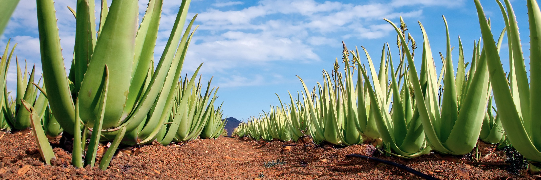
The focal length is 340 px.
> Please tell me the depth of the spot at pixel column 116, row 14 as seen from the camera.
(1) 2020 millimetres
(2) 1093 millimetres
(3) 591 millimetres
(2) 1093 millimetres
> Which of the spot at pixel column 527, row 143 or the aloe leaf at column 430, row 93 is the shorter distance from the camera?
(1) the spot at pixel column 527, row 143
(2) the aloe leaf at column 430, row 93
(1) the spot at pixel column 527, row 143
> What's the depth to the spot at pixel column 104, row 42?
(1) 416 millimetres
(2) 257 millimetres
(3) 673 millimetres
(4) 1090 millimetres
(4) 1090 millimetres
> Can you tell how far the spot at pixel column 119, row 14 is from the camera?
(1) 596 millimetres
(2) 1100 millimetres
(2) 1100 millimetres
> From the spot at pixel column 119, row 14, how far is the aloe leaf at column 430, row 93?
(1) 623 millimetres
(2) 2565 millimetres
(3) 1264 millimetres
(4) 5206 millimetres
(3) 1264 millimetres
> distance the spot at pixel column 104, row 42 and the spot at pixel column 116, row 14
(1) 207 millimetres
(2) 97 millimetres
(2) 97 millimetres
